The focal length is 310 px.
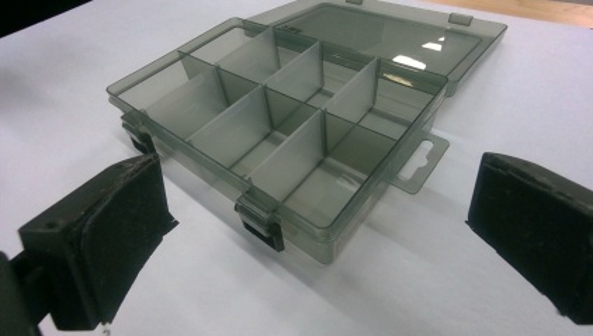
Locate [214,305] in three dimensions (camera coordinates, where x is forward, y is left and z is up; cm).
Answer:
(15.2, 4.1, -6.9)

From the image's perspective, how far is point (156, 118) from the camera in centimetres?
20.2

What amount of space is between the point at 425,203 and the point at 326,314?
85mm

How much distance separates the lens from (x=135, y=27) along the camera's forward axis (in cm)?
38.7

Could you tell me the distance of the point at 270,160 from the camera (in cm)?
15.7

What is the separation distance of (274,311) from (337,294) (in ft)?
0.104

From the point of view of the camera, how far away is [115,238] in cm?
6.3

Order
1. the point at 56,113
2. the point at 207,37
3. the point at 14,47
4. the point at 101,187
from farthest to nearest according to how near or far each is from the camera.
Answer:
1. the point at 14,47
2. the point at 56,113
3. the point at 207,37
4. the point at 101,187

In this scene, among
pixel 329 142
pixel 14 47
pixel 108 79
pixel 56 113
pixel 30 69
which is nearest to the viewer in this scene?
pixel 329 142

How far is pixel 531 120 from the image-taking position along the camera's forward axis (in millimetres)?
210

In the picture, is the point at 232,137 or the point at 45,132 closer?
the point at 232,137

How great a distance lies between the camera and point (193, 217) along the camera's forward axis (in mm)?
188

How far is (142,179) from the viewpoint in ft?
0.243

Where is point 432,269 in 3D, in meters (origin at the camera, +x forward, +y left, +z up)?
(0.153, -0.068, -0.051)

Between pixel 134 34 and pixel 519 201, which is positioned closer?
pixel 519 201

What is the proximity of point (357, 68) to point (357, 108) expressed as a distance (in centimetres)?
3.2

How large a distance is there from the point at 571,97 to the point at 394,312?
20.8cm

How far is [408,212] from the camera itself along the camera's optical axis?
0.175 metres

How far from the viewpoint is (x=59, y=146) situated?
249mm

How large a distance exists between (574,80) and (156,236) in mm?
302

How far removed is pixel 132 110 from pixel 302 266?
0.480 feet

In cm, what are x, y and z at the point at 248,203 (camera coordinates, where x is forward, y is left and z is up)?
(14.8, 2.3, -1.7)

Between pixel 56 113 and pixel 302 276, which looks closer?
pixel 302 276
